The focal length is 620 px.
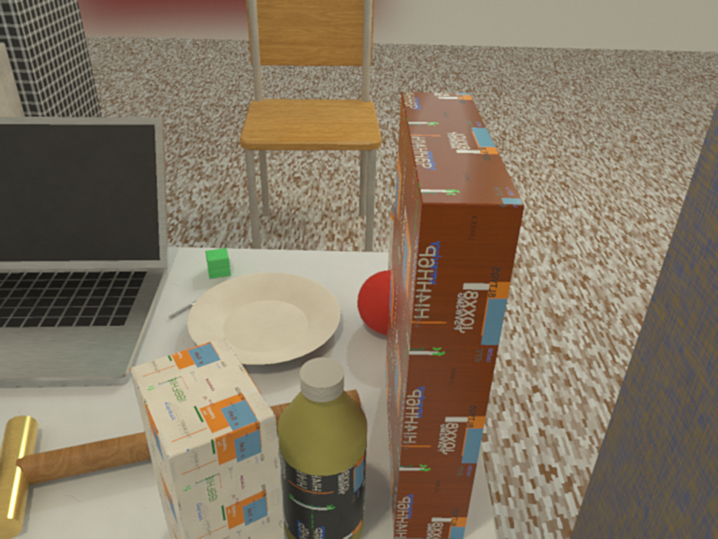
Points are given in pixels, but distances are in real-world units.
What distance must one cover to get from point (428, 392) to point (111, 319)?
0.443 meters

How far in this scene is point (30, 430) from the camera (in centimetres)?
55.8

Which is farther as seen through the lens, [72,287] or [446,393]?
[72,287]

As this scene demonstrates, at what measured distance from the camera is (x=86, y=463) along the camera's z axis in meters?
0.531

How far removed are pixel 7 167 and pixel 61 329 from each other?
237mm

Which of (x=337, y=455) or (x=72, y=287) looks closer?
(x=337, y=455)

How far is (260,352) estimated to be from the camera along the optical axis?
0.679 metres

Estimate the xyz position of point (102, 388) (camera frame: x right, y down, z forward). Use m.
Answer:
(-0.260, 0.121, 0.633)

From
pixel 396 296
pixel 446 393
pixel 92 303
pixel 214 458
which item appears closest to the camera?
pixel 214 458

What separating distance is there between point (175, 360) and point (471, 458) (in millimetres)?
219

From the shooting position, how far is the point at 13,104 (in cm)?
215.3

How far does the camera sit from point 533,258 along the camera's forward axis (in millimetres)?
2234

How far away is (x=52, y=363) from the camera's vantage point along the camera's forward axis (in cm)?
64.6

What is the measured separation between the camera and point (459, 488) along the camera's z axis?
0.465m

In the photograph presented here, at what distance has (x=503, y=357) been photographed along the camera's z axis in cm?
177.5

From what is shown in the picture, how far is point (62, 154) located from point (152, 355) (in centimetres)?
29.6

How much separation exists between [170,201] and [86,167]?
5.973ft

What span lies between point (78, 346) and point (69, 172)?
241 millimetres

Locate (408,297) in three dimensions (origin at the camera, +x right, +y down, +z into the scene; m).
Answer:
(0.032, 0.018, 0.403)

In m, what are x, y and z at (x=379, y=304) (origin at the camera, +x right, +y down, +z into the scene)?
(0.022, 0.038, 0.674)

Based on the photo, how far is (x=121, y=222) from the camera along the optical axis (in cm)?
79.3

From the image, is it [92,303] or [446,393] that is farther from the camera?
[92,303]

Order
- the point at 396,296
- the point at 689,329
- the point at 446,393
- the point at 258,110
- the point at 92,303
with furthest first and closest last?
the point at 258,110 → the point at 689,329 → the point at 92,303 → the point at 396,296 → the point at 446,393
